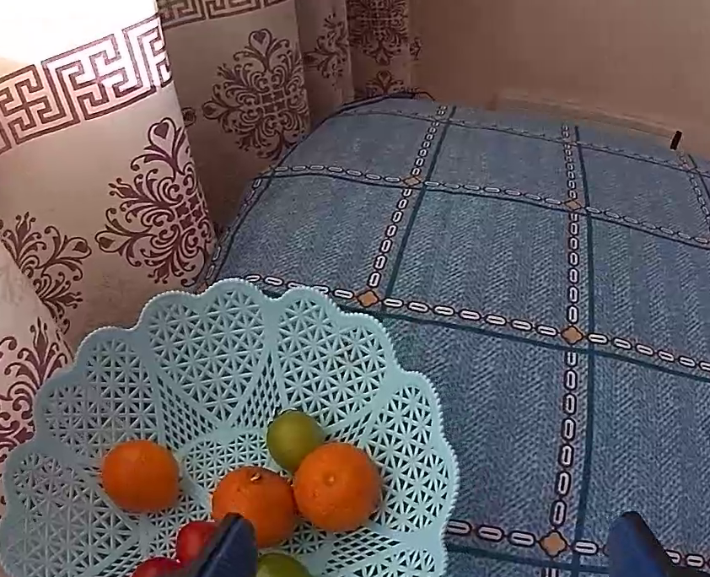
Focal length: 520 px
Which has the larger depth value, the spot at pixel <158, 381> or the cream curtain at <37, 208>?
The cream curtain at <37, 208>
Given the spot at pixel <540, 263> and the pale turquoise basket at <198, 369>, return the one closer to the camera.
The pale turquoise basket at <198, 369>
Which is closest to the camera between the spot at pixel <699, 386> and the spot at pixel <605, 513>?
The spot at pixel <605, 513>
Estimate the distance between the camera and the spot at pixel <142, 479>. Round it.
22 cm
Ranking the spot at pixel <642, 502> and the spot at pixel <657, 175> by distance from the camera, which comes out farther?
The spot at pixel <657, 175>
